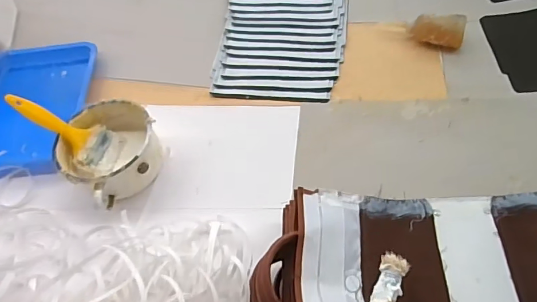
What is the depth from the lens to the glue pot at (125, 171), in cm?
67.6
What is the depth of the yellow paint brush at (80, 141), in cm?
64.9
